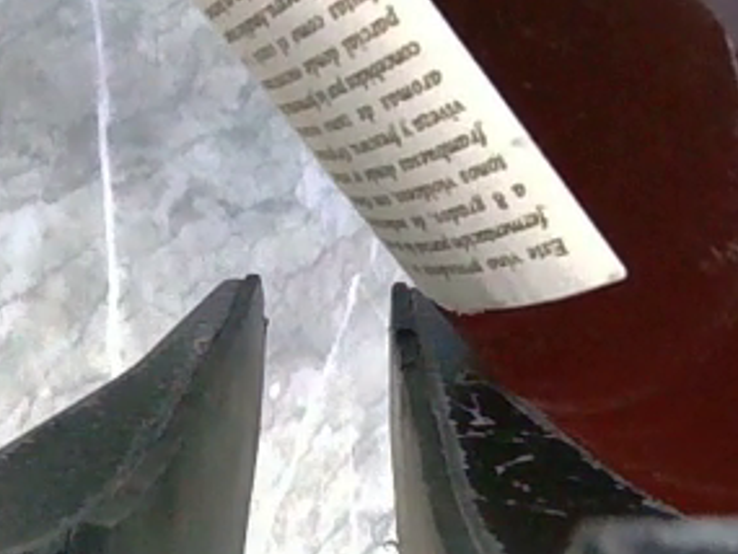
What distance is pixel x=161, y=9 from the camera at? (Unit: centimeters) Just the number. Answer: 27.6
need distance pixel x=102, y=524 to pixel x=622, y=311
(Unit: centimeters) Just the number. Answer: 4.4
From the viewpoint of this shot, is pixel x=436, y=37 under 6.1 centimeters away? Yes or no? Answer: no
